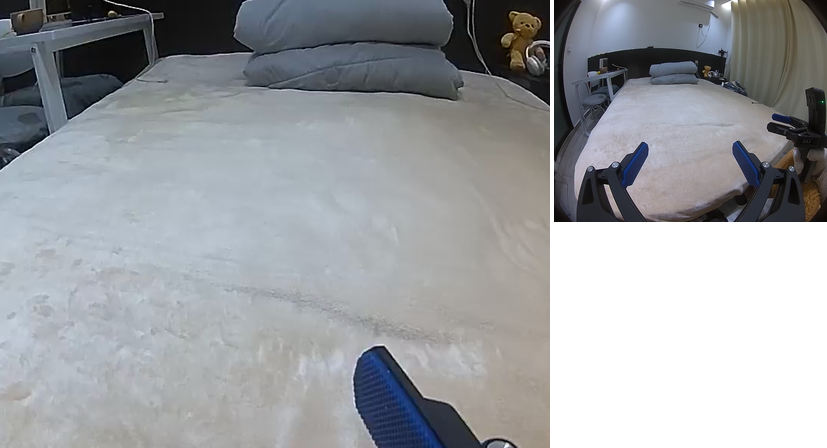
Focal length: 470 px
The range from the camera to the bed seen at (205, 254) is 51.5cm.
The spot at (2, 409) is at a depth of 30.2cm.
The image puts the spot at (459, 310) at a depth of 43.5cm.
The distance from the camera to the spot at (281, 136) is 91.7cm.
